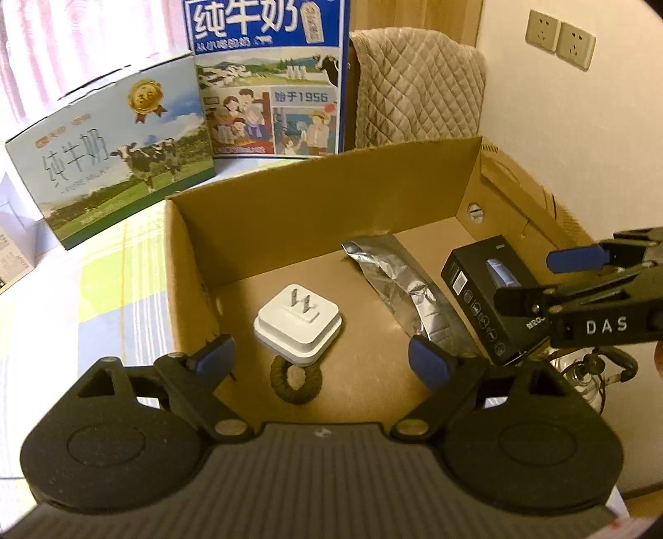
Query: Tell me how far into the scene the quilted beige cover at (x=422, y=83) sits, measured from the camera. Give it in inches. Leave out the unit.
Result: 20.7
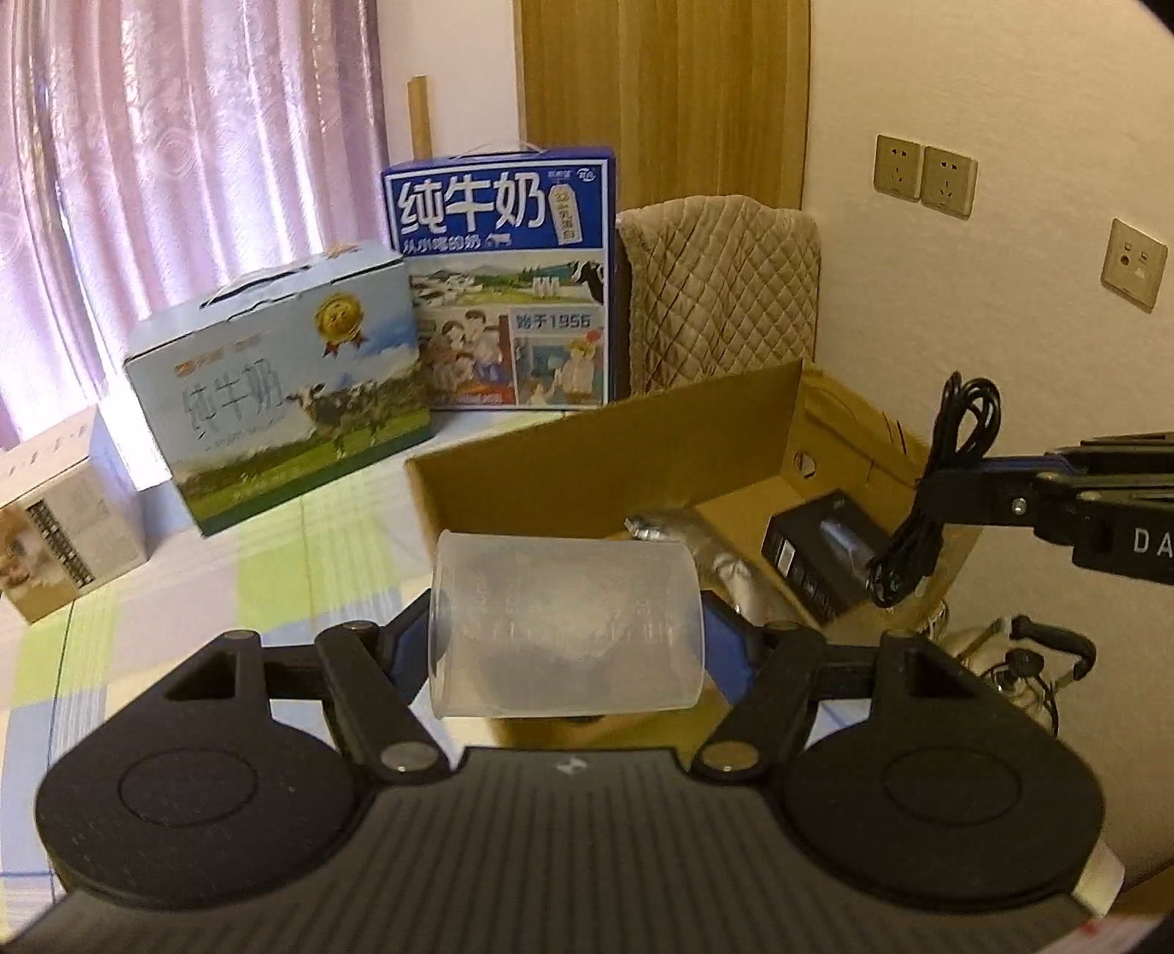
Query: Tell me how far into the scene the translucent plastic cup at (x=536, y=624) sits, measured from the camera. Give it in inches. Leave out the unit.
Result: 5.0
